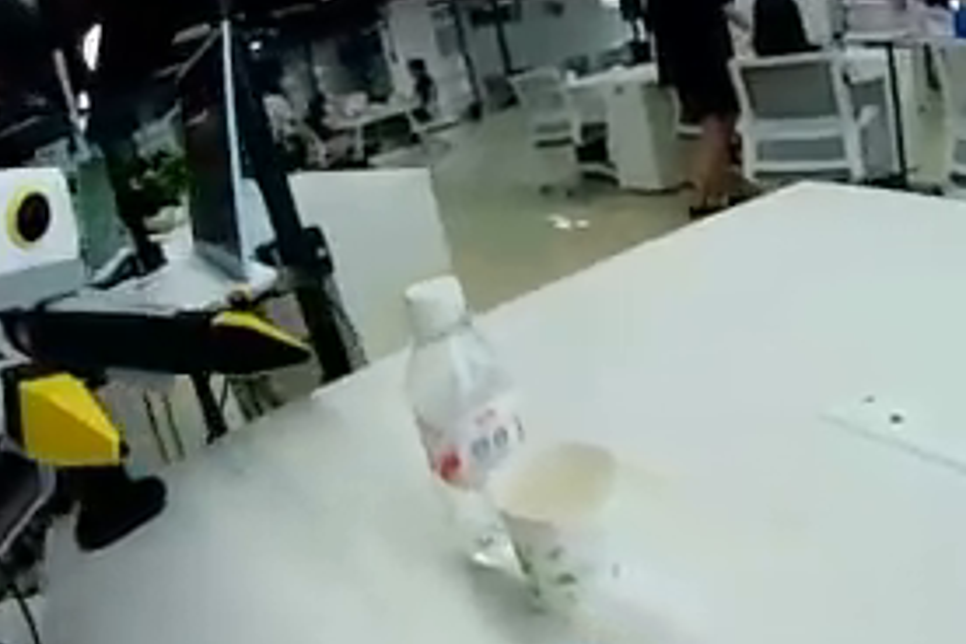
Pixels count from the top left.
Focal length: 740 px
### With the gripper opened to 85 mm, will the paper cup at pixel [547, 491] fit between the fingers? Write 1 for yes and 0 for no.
1

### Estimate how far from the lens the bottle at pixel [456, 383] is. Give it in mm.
around 404 mm

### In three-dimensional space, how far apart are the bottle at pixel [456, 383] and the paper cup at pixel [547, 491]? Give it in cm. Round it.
around 8 cm

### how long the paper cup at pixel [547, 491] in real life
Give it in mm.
around 88 mm

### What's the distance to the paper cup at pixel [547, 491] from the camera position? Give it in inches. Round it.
around 15 in

